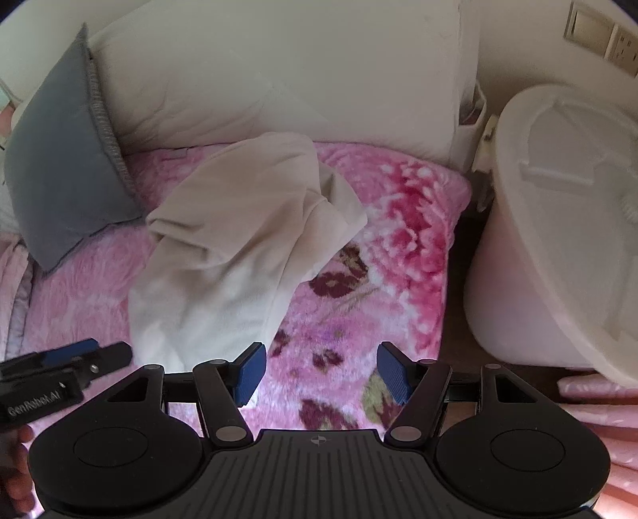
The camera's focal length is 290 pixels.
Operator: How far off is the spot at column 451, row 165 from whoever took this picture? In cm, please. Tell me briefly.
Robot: Approximately 38.7 centimetres.
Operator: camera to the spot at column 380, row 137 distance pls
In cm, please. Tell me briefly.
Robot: 34.4 centimetres.
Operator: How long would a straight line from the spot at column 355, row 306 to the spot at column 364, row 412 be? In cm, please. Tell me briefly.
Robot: Around 10.6 centimetres, point to point.
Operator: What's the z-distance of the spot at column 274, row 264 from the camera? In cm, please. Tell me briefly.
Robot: Depth: 20.6 centimetres.
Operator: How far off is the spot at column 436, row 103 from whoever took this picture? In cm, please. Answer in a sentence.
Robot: I'd estimate 30.2 centimetres.
